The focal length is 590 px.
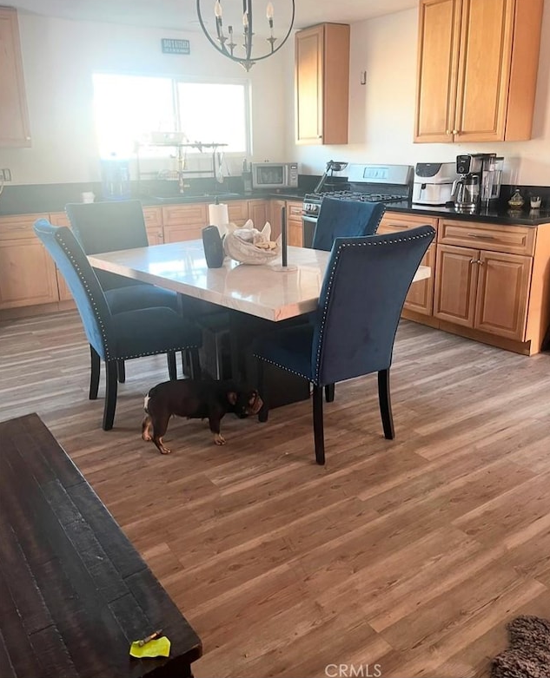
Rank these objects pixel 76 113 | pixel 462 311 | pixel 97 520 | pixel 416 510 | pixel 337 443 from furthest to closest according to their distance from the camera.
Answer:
pixel 76 113 → pixel 462 311 → pixel 337 443 → pixel 416 510 → pixel 97 520

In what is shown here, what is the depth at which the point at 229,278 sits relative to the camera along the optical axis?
8.67ft

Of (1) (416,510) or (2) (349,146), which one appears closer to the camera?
(1) (416,510)

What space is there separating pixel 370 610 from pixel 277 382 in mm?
1498

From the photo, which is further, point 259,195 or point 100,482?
point 259,195

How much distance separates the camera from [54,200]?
16.7ft

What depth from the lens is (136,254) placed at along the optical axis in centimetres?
331

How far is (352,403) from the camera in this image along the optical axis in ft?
10.3

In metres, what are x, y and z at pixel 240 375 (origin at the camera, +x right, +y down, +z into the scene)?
(-0.18, 0.18, 2.97)

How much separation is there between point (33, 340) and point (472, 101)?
11.5 ft

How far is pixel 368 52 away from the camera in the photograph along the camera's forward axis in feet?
16.8

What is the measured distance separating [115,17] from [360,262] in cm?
383

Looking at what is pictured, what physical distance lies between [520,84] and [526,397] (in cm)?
207

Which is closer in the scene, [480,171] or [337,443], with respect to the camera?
[337,443]

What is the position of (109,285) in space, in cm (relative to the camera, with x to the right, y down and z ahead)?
(-101, -33, 361)

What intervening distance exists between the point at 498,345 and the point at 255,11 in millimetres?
3043

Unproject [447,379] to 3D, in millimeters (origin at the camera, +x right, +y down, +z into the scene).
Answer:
(1002, 238, 3433)

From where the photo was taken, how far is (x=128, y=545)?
4.18 feet

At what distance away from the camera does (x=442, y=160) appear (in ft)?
15.1

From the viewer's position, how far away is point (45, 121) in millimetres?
4988

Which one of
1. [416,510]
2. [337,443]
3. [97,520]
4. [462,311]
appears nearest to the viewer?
[97,520]

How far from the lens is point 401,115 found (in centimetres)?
492

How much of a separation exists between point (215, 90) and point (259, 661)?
537 centimetres
